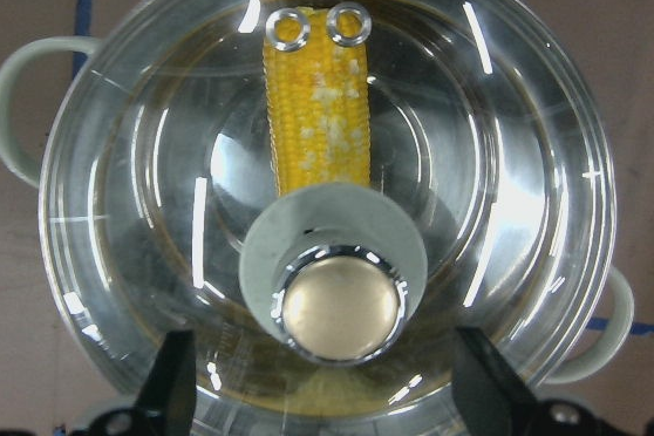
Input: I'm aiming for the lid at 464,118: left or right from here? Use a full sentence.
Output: Relative to the gripper, the lid at 464,118 is on the right.
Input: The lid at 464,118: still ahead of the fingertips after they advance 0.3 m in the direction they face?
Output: No
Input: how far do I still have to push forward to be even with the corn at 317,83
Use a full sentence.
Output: For the fingertips to be even with the corn at 317,83, the arm must advance 87 mm.
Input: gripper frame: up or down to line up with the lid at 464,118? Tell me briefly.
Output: Move up.
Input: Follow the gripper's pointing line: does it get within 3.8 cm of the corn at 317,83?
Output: No
